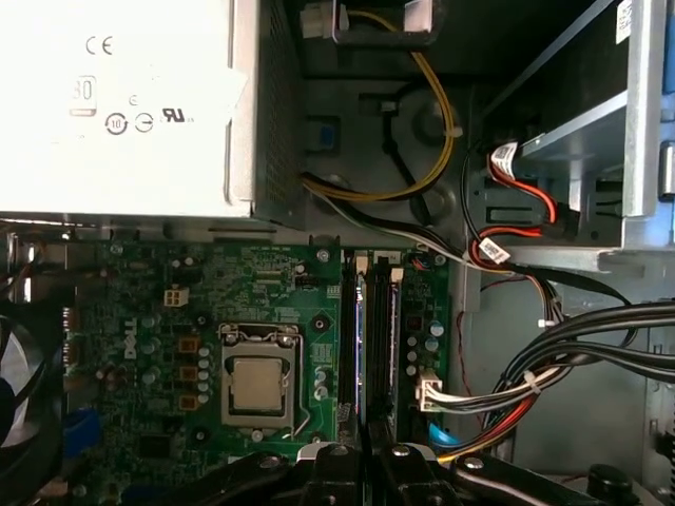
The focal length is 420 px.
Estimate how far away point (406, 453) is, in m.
0.10
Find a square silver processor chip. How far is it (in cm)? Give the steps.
Location: (256, 376)
Endpoints: (256, 357), (256, 410)
Apparent size = 410 − 357 = 53 px
Actual size ≈ 3.3 cm
Distance from the camera = focal length × actual size / apparent size = 420 × 3.3 / 53 = 26.2 cm
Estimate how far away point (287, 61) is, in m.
0.18
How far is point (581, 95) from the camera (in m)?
0.15
